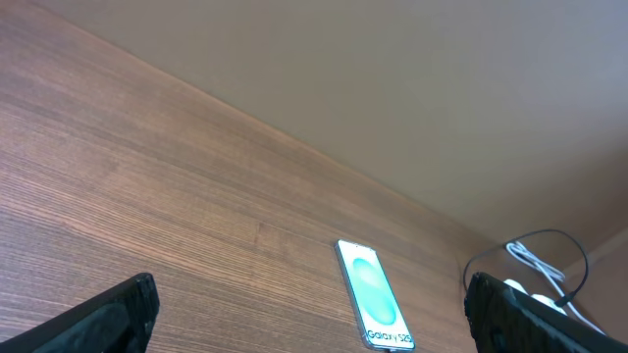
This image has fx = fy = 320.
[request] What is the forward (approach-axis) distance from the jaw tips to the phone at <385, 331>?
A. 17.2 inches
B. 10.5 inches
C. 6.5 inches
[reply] C
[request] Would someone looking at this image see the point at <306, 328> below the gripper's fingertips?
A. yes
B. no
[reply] A
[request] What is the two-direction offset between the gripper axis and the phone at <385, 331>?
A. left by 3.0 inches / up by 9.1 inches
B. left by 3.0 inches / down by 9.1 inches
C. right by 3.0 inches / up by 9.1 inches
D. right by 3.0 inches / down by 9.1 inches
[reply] D
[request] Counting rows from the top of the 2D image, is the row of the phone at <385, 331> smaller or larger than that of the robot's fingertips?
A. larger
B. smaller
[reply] A
